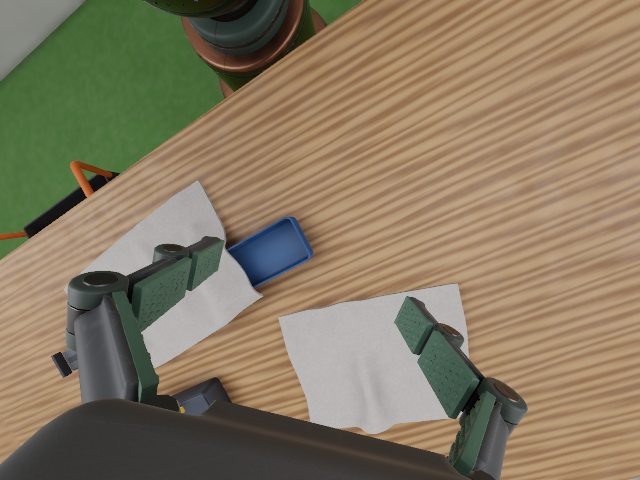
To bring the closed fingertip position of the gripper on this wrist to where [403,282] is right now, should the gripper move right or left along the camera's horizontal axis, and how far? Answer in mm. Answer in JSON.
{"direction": "right", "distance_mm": 146}

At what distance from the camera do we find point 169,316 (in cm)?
45.3

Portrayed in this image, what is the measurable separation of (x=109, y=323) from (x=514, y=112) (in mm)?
486

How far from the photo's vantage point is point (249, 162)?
39.8cm

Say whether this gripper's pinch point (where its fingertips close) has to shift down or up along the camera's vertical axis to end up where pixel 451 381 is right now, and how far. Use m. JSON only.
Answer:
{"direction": "down", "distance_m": 0.036}

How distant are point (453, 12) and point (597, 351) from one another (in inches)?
21.91

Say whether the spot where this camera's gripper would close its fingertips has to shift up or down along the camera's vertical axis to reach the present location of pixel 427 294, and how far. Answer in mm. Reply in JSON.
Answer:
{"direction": "down", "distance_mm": 58}

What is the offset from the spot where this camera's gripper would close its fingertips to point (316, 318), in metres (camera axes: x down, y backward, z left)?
(0.109, -0.236, 0.002)

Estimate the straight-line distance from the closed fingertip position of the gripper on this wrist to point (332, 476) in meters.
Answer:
0.133

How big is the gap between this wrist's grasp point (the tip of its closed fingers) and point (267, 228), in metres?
0.223

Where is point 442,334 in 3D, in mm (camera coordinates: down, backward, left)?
(55, -131, -71)

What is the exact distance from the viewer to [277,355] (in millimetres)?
431

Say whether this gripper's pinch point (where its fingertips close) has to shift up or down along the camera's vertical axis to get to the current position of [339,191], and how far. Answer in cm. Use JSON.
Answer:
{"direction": "up", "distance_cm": 11.4}

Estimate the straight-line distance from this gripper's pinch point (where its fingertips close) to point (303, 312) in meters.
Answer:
0.262

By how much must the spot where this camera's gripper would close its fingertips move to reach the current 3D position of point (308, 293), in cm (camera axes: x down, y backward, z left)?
(6.5, -24.1, 1.6)

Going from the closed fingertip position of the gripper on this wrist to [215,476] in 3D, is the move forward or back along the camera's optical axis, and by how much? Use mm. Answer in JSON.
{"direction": "back", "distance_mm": 137}

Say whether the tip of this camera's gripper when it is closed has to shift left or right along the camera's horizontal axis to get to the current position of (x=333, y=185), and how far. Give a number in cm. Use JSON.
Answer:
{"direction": "right", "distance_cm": 2.7}

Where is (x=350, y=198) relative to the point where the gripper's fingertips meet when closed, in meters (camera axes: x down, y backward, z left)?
(-0.102, -0.212, -0.056)

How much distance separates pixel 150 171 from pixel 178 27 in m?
1.242

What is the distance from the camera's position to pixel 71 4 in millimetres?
1182
